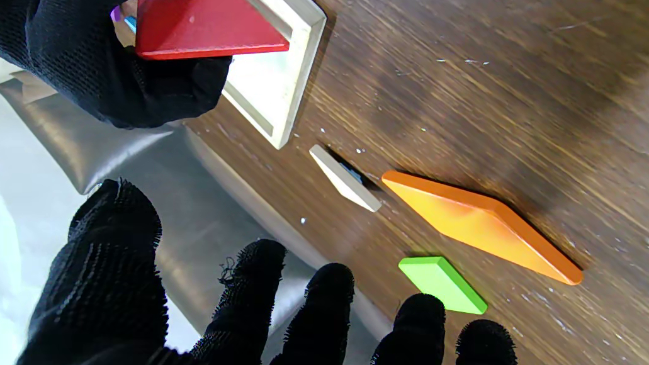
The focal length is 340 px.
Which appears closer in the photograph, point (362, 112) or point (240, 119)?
point (362, 112)

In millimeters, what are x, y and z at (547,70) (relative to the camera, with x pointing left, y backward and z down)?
(-70, -117, -35)

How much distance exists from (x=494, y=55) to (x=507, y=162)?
0.157 ft

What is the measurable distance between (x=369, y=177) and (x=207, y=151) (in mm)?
427

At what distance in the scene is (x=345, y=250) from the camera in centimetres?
40.4

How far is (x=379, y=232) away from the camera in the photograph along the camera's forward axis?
11.70 inches

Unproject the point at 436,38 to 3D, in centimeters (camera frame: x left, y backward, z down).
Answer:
(-4.1, -13.6, -5.4)

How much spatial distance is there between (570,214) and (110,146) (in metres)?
0.66

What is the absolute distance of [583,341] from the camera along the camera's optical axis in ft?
0.66

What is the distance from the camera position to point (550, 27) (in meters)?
0.11

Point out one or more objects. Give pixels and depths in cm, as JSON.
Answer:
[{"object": "wooden tray", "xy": [276, 83], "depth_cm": 24.1}]

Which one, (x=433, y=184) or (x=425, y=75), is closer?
(x=425, y=75)

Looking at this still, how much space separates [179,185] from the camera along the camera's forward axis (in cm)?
58.2

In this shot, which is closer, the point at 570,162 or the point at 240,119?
the point at 570,162

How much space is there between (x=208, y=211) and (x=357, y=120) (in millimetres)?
433

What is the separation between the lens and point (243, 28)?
18.4 cm

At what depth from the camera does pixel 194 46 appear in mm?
186

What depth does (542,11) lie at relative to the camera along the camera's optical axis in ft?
0.35
